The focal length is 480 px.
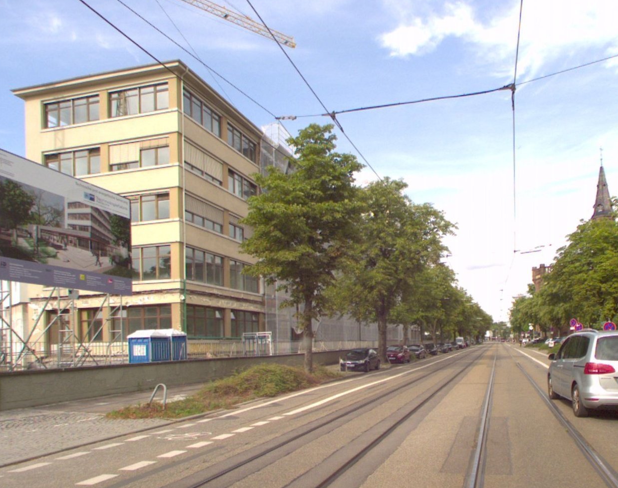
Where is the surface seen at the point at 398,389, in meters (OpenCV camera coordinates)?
(2.91, 4.60, 14.88)

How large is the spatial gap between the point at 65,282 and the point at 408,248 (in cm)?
2045

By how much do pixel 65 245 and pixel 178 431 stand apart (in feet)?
30.0

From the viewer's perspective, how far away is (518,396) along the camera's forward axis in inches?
457

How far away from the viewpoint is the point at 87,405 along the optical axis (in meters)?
14.1

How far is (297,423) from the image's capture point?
9.22 meters

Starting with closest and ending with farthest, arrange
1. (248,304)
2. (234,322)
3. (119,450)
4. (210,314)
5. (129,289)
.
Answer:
(119,450) < (129,289) < (210,314) < (248,304) < (234,322)

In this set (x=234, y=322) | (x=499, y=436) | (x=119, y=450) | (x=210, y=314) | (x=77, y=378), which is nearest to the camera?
(x=499, y=436)

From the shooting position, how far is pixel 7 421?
1150cm

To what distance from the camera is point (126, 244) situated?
740 inches

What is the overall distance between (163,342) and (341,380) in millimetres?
7928

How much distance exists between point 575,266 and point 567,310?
78.2 feet

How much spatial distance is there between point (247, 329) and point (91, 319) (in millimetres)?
12910

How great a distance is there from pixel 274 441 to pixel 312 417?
2.61m

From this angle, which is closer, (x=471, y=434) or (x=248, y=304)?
(x=471, y=434)

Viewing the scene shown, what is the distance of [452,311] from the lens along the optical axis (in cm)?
7053

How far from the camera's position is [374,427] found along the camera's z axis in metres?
8.19

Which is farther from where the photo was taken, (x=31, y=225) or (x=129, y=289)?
(x=129, y=289)

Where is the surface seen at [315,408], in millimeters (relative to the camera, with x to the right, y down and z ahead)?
(172, 3971, 11482)

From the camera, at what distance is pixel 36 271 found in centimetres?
1537

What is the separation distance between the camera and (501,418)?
27.4ft

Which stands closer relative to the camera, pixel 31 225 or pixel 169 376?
pixel 31 225

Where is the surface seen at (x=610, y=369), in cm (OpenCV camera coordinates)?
(518, 205, 742)
